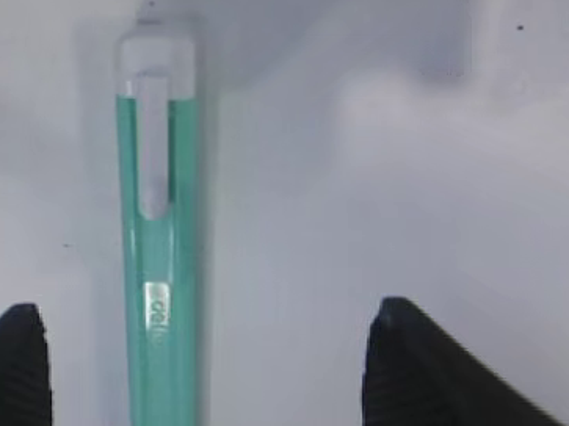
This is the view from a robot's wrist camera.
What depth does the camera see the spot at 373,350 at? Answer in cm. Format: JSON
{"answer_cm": 11.5}

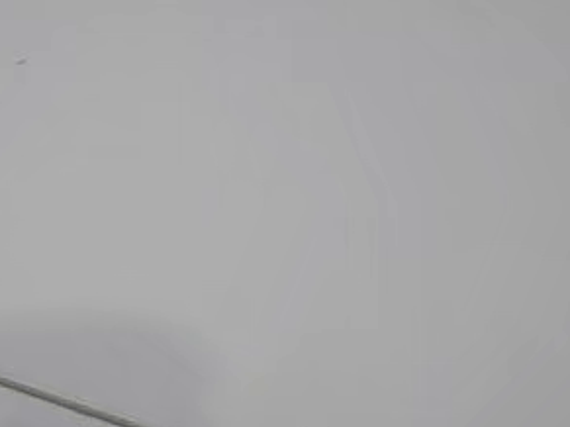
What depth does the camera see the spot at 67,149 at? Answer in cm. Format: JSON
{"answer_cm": 42.3}

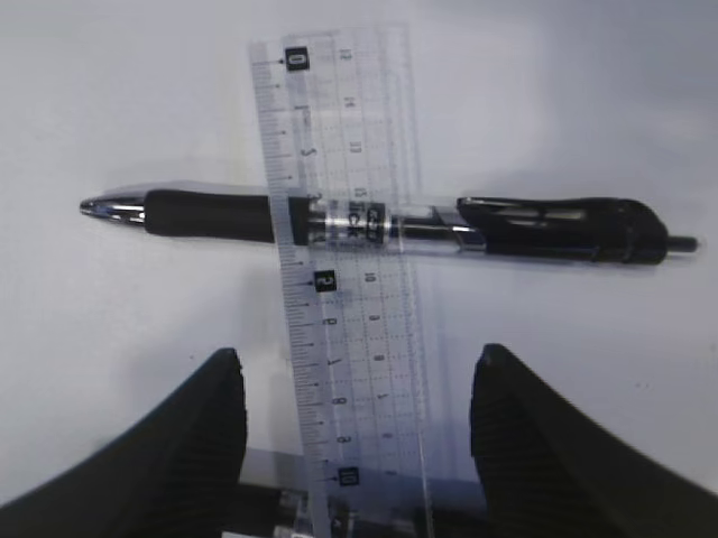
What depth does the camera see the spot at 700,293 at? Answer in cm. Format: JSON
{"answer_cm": 14.3}

